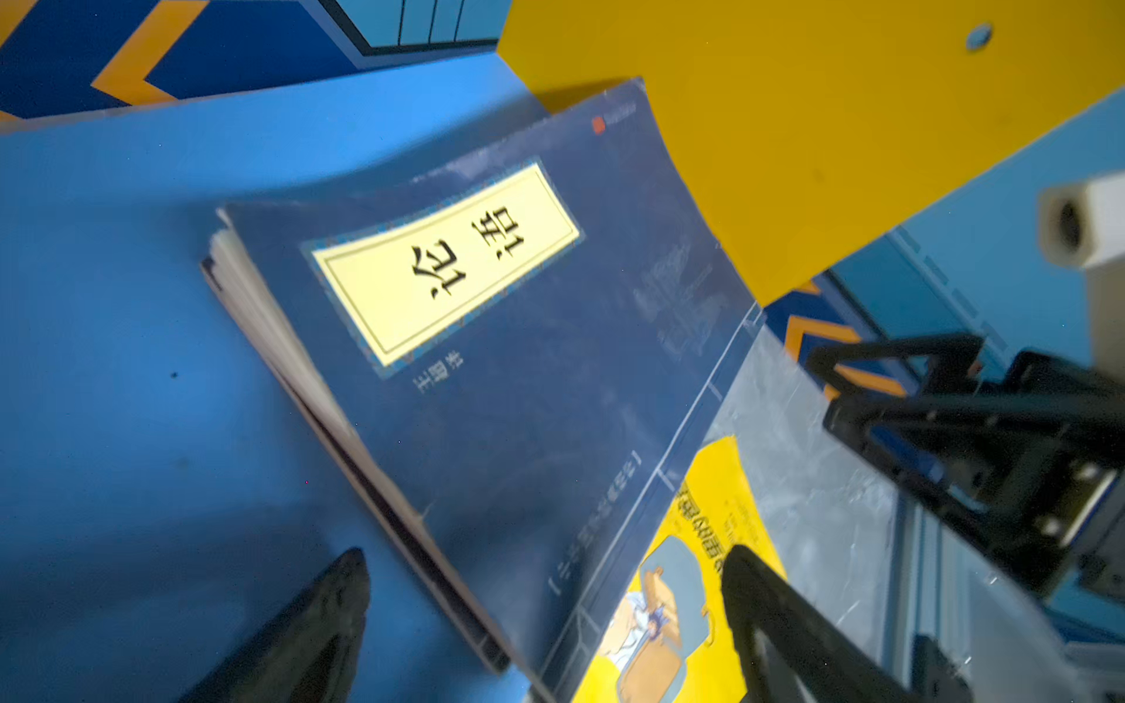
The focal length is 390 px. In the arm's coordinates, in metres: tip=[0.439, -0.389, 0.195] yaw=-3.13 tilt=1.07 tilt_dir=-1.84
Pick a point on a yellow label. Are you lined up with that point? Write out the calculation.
Yellow label: at (412, 276)
Going straight down, the gripper lands at: (530, 574)
Offset right in the picture ≈ -0.042 m
Offset up in the picture ≈ 0.068 m
Picture right, in the arm's axes = (cos(yaw), sin(yaw)) = (cos(-3.13), sin(-3.13)) = (-1.000, -0.012)
Picture up, in the arm's axes = (-sin(yaw), cos(yaw)) = (0.012, -1.000)
Move = offset right × picture right + offset up × picture up = -0.042 × (-1.000, -0.012) + 0.068 × (0.012, -1.000) = (0.043, -0.067) m
Goal = tip + move = (0.439, -0.389) + (0.043, -0.067) = (0.482, -0.456) m
Distance to move = √(0.043² + (-0.067)²) = 0.080 m
Lined up (within 0.02 m)? 0.080 ≥ 0.02, so no
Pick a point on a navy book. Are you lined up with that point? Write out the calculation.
Navy book: at (501, 323)
Going straight down, the gripper lands at: (530, 574)
Offset right in the picture ≈ -0.014 m
Offset up in the picture ≈ 0.064 m
Picture right, in the arm's axes = (cos(yaw), sin(yaw)) = (cos(-3.13), sin(-3.13)) = (-1.000, -0.012)
Picture up, in the arm's axes = (-sin(yaw), cos(yaw)) = (0.012, -1.000)
Move = offset right × picture right + offset up × picture up = -0.014 × (-1.000, -0.012) + 0.064 × (0.012, -1.000) = (0.015, -0.064) m
Goal = tip + move = (0.439, -0.389) + (0.015, -0.064) = (0.454, -0.453) m
Distance to move = √(0.015² + (-0.064)²) = 0.066 m
Lined up (within 0.02 m)? 0.066 ≥ 0.02, so no
